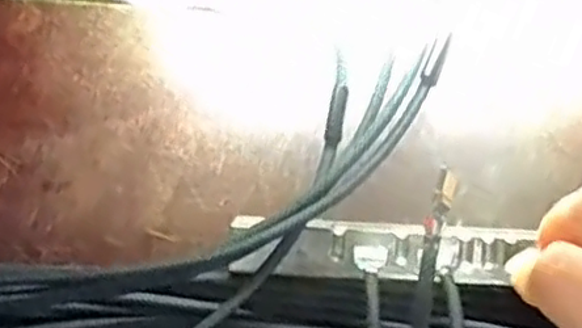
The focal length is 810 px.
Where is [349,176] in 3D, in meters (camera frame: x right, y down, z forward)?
(0.020, 0.004, 0.272)

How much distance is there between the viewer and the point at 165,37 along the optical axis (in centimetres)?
31.2

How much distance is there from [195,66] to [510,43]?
0.399 ft

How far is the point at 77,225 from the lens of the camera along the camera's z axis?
307mm

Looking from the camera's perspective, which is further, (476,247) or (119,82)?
(119,82)

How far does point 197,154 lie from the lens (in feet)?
1.001

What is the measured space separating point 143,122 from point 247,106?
0.129 ft

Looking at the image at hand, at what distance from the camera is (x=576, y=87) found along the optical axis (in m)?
0.307

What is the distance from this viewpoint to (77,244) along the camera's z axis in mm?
306

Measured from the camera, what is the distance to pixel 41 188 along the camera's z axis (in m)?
0.307

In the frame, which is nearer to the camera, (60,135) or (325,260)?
(325,260)

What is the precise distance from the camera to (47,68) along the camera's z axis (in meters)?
0.312

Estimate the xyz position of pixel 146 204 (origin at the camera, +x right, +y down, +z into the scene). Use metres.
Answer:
(-0.054, 0.015, 0.304)

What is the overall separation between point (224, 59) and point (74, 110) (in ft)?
0.198

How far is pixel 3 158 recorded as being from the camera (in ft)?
1.016

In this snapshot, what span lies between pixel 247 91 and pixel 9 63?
0.091m

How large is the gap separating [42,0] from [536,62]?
0.193 metres

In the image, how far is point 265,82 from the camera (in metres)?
0.310

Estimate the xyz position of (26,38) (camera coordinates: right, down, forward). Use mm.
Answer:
(-101, -48, 313)

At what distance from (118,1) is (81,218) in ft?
0.277
